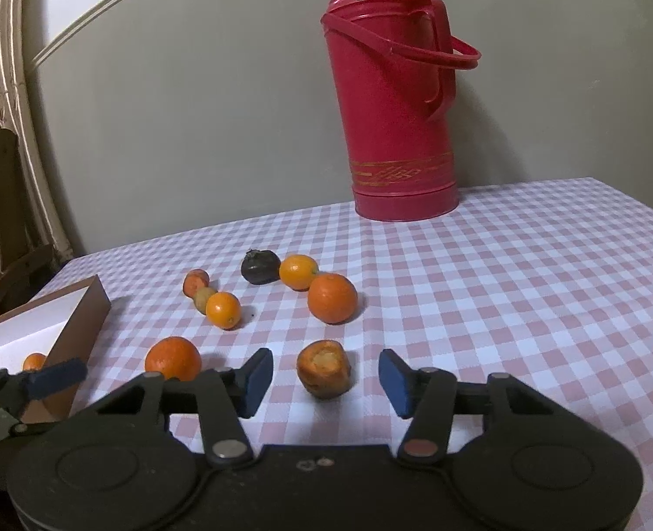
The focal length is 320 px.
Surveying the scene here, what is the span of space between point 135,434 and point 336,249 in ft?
1.062

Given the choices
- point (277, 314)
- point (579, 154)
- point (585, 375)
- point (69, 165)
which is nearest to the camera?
point (585, 375)

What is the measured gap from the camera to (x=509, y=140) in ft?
1.526

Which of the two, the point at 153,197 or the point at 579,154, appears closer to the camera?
the point at 579,154

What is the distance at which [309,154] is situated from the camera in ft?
1.713

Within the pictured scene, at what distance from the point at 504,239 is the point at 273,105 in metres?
0.406

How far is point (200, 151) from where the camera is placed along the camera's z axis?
1.750 ft

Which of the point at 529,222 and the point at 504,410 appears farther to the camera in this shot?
the point at 529,222

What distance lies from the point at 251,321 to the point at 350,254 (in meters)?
0.133

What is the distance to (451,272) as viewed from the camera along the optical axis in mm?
278

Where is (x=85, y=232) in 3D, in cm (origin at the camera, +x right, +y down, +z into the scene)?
(-59.6, -8.8, 64.0)

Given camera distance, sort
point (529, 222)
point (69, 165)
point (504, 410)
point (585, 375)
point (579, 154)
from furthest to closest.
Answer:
point (69, 165) > point (579, 154) > point (529, 222) > point (585, 375) > point (504, 410)

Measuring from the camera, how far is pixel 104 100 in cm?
49.2

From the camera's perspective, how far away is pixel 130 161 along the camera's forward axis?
0.551m

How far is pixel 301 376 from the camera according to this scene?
0.180 m

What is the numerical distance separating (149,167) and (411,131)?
49.5cm

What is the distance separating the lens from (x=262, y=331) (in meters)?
0.254

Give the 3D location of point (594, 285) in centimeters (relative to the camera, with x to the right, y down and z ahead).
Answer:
(23.0, 1.5, 20.8)

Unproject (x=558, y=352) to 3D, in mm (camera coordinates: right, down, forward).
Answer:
(150, 54, 165)

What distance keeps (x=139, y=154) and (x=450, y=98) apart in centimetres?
56.2

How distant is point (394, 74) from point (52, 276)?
833 millimetres

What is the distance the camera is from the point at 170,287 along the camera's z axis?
362mm

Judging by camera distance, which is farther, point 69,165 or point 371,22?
point 69,165
